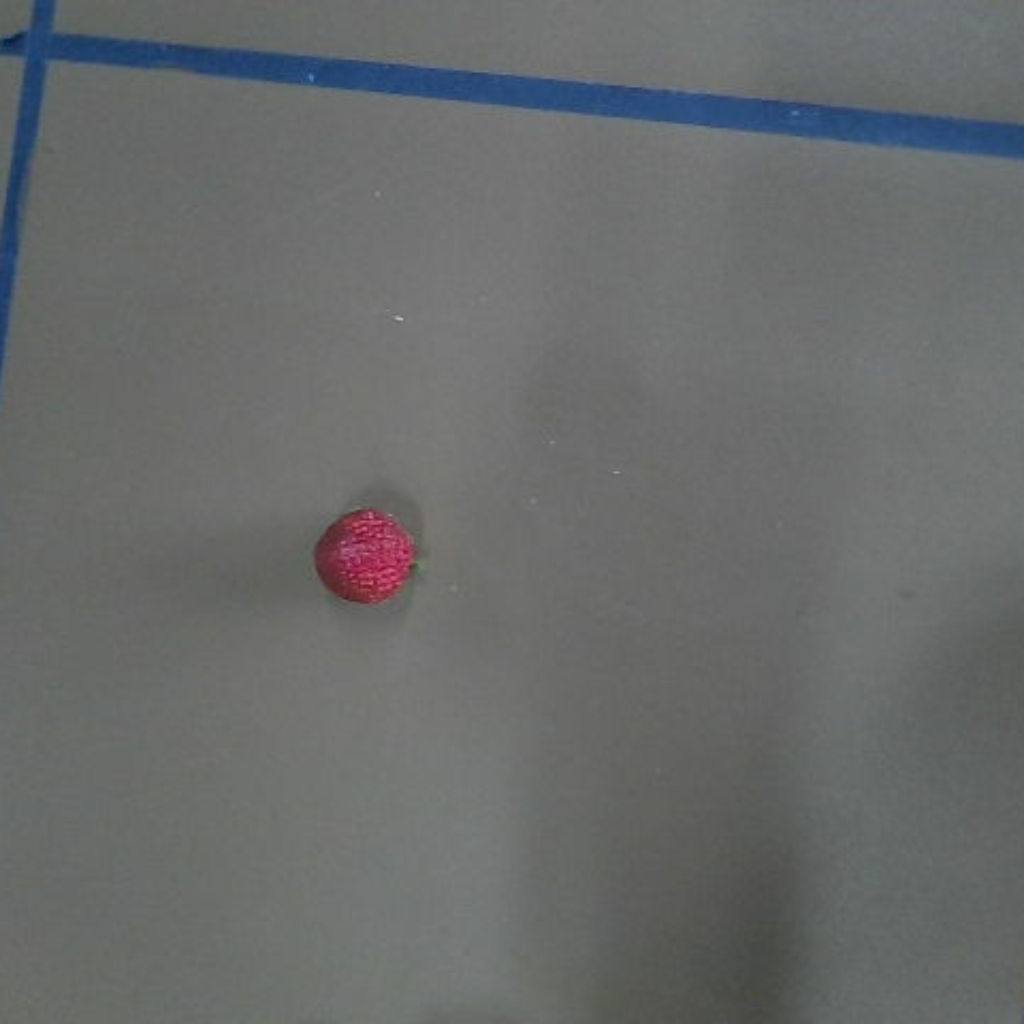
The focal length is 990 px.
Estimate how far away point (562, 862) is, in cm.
32.8
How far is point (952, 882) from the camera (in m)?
0.300
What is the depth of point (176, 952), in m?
0.362
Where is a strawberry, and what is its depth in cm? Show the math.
Pixel: (365, 553)
Edges: (332, 589), (399, 523)
Size in the image = sqrt((399 - 332)^2 + (589 - 523)^2) = 94 px
Real size: about 3.0 cm
Distance = focal length * real size / size in the image = 990 * 3.0 / 94 = 31.6 cm
